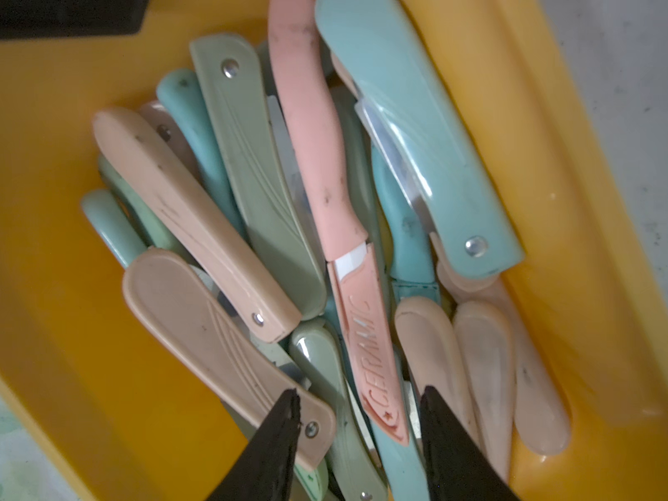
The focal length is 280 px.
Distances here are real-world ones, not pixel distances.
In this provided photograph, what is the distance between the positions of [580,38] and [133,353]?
20.5 centimetres

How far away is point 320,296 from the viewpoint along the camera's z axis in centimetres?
11.2

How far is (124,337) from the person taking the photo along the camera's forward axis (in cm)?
11.9

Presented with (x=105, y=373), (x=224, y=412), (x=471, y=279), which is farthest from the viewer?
(x=224, y=412)

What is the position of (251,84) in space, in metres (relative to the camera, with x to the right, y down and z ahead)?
(-0.028, -0.053, 0.099)

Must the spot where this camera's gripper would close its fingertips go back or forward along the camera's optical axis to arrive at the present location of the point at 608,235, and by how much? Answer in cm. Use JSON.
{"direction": "back", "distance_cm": 4.6}

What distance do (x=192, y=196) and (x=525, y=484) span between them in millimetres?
186

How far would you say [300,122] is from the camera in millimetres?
99

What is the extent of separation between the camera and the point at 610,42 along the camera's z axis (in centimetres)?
9.3

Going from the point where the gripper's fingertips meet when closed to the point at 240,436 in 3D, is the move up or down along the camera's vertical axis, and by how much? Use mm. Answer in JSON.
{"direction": "down", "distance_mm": 34}

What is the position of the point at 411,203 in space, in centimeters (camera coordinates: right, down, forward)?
(2.6, -1.5, 9.3)

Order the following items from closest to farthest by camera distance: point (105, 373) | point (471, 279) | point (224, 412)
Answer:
1. point (471, 279)
2. point (105, 373)
3. point (224, 412)

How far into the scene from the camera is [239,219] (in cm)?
10.9

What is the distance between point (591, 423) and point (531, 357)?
0.118 ft

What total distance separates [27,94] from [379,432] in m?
0.172

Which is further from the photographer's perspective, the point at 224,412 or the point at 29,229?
the point at 224,412

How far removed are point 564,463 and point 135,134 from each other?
0.693ft

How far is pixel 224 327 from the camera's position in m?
0.107

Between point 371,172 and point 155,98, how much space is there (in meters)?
0.084

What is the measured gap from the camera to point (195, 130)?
103mm

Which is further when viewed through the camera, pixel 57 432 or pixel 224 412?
pixel 224 412

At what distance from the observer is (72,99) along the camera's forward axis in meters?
0.100

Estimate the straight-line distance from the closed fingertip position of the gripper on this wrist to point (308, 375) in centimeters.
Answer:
3.0

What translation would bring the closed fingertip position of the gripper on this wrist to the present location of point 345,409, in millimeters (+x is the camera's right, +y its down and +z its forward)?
(-3, 16, 28)

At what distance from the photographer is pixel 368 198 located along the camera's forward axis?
0.110 m

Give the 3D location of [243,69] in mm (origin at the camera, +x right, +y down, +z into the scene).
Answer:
(-31, -58, 98)
